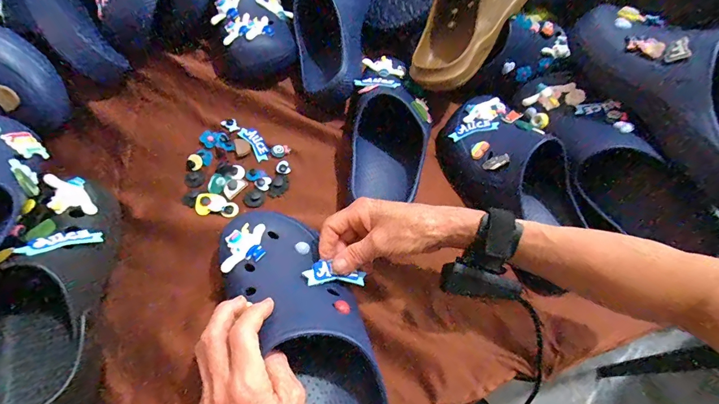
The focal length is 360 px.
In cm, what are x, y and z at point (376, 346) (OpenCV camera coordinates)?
(1.8, 15.2, 37.9)

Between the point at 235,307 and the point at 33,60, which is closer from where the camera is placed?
the point at 235,307

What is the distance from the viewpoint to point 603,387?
3.076 feet

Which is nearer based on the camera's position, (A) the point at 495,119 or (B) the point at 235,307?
(B) the point at 235,307

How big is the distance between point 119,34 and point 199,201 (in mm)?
292

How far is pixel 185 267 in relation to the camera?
40.9 centimetres

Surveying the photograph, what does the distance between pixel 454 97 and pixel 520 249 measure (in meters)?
0.331

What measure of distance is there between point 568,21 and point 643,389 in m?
0.898

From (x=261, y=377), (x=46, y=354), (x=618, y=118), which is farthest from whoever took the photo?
(x=618, y=118)

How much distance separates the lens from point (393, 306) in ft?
1.333

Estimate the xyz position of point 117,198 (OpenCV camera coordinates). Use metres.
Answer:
(-0.297, -0.005, 0.443)

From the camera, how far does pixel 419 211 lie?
332mm

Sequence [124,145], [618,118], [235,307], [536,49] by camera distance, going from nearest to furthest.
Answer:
[235,307], [618,118], [124,145], [536,49]

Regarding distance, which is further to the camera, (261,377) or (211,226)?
(211,226)

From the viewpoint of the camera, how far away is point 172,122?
1.691 ft

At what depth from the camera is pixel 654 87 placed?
426 millimetres

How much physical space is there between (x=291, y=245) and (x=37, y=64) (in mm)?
389

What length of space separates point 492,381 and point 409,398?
0.293ft

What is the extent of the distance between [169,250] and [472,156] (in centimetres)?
38.6

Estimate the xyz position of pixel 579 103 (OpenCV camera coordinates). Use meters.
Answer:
(0.286, -0.128, 0.470)

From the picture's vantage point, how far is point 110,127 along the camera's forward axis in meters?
0.494

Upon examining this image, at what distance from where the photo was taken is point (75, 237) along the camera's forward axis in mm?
349

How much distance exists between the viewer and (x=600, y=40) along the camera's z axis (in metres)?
0.464
